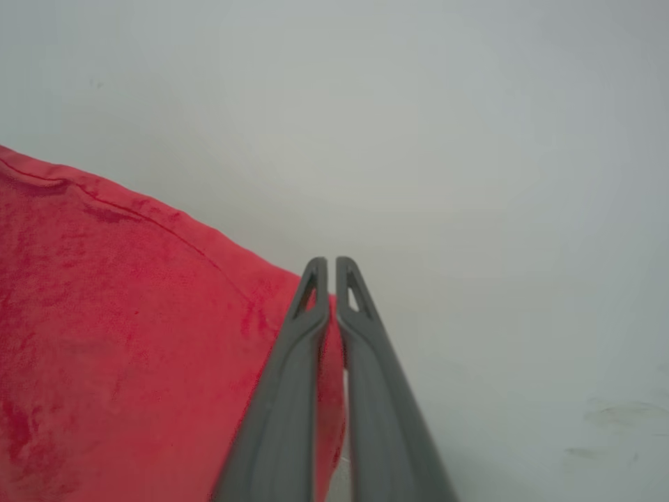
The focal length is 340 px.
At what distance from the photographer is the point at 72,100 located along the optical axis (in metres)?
0.41

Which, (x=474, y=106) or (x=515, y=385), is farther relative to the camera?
(x=515, y=385)

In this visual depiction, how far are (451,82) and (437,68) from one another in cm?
1.7

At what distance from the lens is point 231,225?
42.9 centimetres

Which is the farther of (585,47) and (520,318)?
(520,318)

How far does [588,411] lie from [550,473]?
5.48 inches

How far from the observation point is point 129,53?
14.25 inches

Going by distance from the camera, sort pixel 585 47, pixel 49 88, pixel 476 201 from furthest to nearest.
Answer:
pixel 49 88
pixel 476 201
pixel 585 47

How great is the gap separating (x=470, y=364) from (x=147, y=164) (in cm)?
48.0

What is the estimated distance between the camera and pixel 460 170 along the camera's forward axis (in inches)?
12.88

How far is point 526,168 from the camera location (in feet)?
1.02

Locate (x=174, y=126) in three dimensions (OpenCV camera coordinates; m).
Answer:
(-0.186, -0.145, 0.387)

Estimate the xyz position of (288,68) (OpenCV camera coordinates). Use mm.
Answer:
(-45, -178, 326)

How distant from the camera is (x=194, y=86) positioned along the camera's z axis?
35.9cm

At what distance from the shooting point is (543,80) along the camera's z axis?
27.7 centimetres

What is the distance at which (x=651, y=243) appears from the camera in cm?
31.1

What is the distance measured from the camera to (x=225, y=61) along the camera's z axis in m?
0.34

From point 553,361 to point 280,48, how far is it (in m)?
0.45

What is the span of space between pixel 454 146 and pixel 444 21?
0.337 ft

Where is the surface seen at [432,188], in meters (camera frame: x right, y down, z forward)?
(0.097, -0.063, 0.342)

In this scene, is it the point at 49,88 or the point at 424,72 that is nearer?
the point at 424,72

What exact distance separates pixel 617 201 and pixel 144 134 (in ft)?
1.65

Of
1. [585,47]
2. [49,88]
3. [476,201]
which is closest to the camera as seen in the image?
[585,47]
